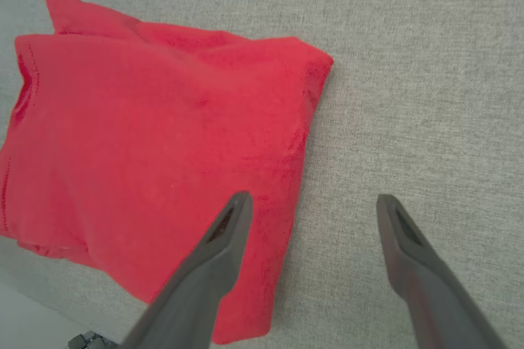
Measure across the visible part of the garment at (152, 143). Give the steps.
Physical span ≈ 16.2 cm
Endpoints: (119, 284), (180, 26)
Apparent span = √((180 − 119)² + (284 − 26)²) = 265 px
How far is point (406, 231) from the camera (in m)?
0.089
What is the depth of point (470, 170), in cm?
14.8
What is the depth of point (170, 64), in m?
0.172
